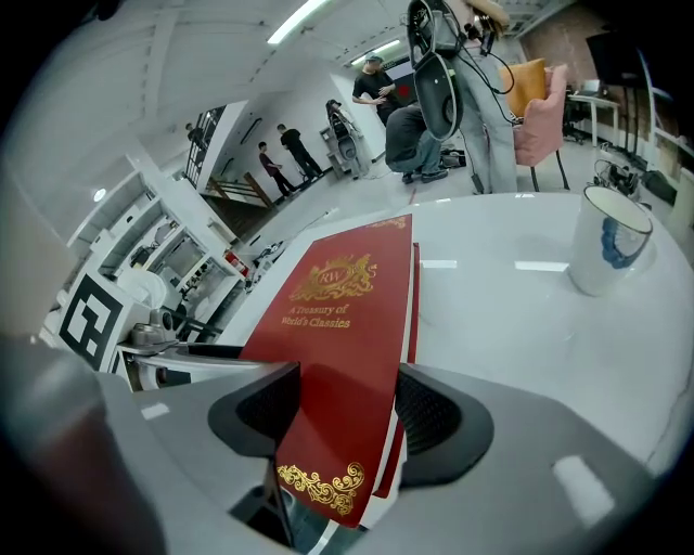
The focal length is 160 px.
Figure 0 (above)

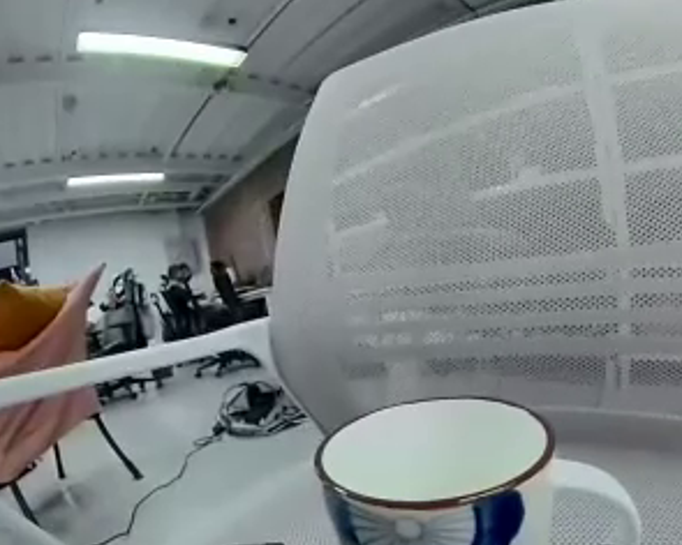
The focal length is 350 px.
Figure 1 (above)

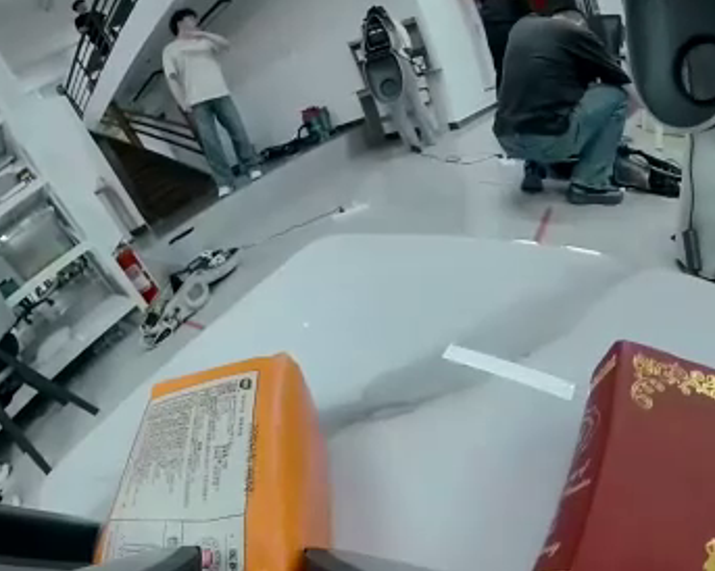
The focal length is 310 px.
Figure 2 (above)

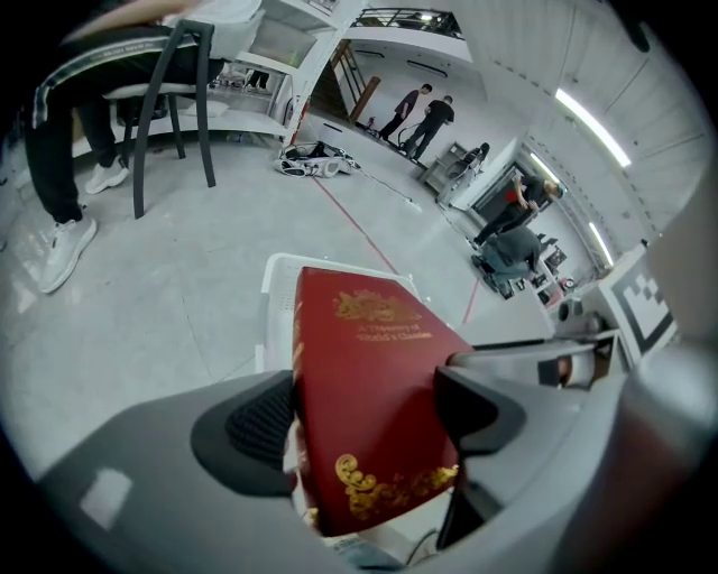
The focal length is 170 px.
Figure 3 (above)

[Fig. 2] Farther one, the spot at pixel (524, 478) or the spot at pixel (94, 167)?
spot at pixel (94, 167)
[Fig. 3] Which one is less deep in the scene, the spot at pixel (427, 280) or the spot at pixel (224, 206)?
spot at pixel (224, 206)
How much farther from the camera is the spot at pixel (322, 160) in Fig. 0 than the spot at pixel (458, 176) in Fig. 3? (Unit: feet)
4.0
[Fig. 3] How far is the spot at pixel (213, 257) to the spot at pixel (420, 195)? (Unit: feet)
8.8
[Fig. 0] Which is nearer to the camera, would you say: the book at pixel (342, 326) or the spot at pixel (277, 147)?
book at pixel (342, 326)
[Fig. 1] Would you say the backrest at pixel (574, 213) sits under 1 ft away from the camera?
Yes
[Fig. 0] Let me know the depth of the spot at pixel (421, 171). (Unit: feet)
4.7
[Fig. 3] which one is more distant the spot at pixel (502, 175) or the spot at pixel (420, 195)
spot at pixel (502, 175)
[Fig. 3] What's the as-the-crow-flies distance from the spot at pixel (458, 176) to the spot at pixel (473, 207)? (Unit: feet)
12.1
